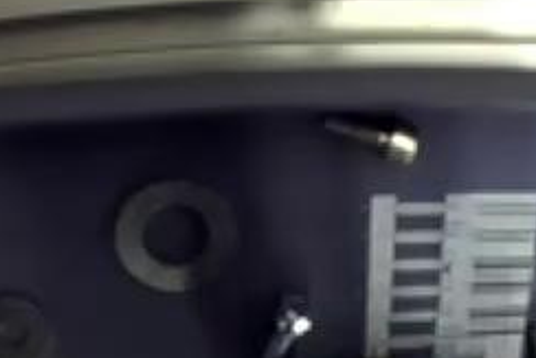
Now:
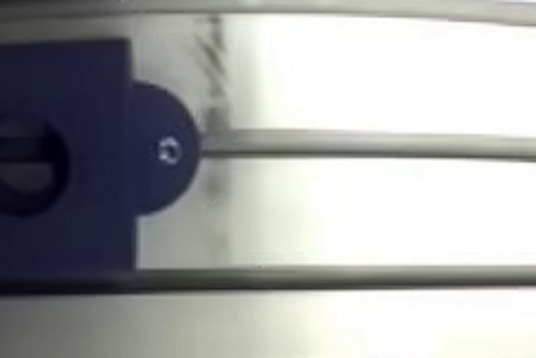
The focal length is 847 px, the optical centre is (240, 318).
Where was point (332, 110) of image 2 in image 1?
out of view
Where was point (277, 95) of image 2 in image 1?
out of view
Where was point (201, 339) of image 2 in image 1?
out of view
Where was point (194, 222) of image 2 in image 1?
out of view
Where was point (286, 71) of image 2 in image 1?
out of view
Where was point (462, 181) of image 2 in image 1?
out of view
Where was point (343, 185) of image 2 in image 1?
out of view
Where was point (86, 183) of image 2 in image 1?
out of view
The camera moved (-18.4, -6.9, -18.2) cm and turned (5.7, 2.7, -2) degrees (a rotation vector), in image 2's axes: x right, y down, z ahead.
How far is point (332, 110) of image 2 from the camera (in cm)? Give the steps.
In image 1: out of view, so can't triangulate
Estimated depth ≈ 28.5 cm
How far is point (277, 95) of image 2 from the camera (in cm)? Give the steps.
In image 1: out of view, so can't triangulate
Estimated depth ≈ 28.2 cm
